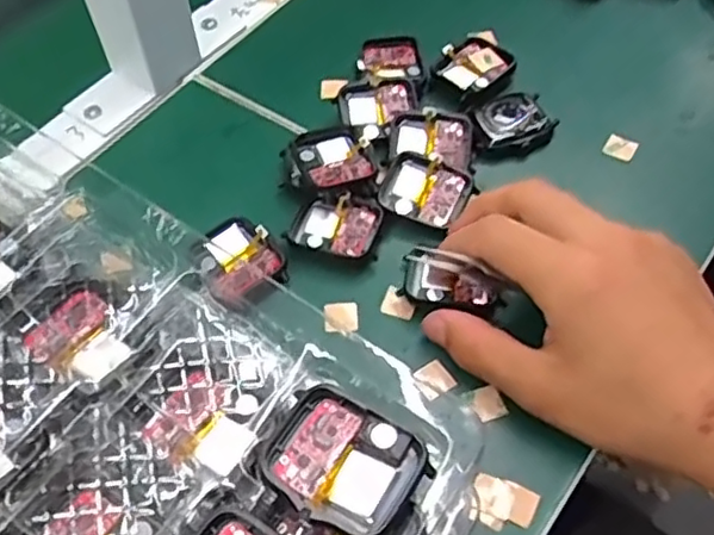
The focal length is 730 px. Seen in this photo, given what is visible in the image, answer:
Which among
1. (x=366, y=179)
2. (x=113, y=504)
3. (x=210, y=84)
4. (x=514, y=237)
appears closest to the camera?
(x=113, y=504)

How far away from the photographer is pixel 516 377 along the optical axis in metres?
0.297

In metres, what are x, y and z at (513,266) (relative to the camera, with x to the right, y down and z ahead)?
(0.062, 0.000, 0.295)

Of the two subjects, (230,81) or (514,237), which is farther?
(230,81)

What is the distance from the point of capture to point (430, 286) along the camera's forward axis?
1.124 ft

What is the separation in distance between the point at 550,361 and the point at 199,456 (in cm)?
14.1

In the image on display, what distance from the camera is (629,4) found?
0.467m

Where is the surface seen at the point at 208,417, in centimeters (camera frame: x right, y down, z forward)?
(-4.9, 4.9, 23.4)

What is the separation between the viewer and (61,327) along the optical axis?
24.8cm

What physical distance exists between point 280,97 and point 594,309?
0.771 ft

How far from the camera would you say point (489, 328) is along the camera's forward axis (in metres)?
0.306

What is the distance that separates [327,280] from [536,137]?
141 mm

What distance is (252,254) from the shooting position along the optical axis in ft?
1.170

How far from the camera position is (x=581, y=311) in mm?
278

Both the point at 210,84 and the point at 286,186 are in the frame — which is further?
the point at 210,84

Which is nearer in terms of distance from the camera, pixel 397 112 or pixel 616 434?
pixel 616 434

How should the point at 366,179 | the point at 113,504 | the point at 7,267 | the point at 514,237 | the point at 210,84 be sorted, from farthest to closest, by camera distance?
the point at 210,84 > the point at 366,179 > the point at 514,237 > the point at 7,267 > the point at 113,504

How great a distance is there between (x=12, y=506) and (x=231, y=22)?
343 millimetres

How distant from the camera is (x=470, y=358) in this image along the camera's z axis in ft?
1.019

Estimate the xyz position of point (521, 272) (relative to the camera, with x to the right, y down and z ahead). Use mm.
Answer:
(65, 2, 293)

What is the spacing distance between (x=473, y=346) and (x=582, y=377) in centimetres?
4.7

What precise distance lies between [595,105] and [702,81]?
69 mm

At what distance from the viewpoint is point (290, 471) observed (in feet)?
0.693
